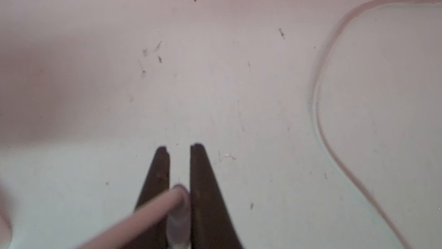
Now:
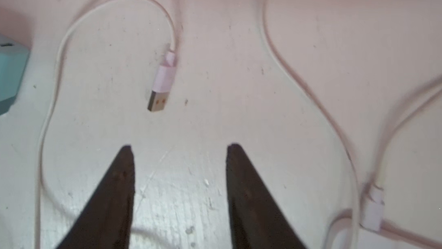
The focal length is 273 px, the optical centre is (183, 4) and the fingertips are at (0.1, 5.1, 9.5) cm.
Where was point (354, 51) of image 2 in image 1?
[415, 157]
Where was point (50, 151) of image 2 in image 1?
out of view
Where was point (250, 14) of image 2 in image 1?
[306, 117]
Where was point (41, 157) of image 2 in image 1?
out of view
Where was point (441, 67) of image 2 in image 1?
out of view
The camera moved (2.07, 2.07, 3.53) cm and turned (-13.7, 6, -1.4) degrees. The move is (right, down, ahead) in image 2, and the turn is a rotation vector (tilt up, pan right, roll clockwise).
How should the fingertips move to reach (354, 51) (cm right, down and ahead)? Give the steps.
Same point in image 1: (415, 157)
Lens distortion: small, but non-square pixels can throw off triangulation
Estimated depth ≈ 16.3 cm
Right of the camera ≈ 10.3 cm
Down from the camera ≈ 2.6 cm
From the fingertips = (right, down, depth) - fingertips = (10.3, 2.6, 16.3) - (0.1, 5.1, 9.5) = (10.2, -2.5, 6.8) cm
Between the fingers? no
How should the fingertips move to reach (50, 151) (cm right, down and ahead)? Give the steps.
Same point in image 1: out of view, so can't triangulate
Estimated depth ≈ 19.0 cm
Right of the camera ≈ -9.2 cm
Down from the camera ≈ 9.5 cm
From the fingertips = (right, down, depth) - fingertips = (-9.2, 9.5, 19.0) - (0.1, 5.1, 9.5) = (-9.3, 4.4, 9.5) cm
Between the fingers? no
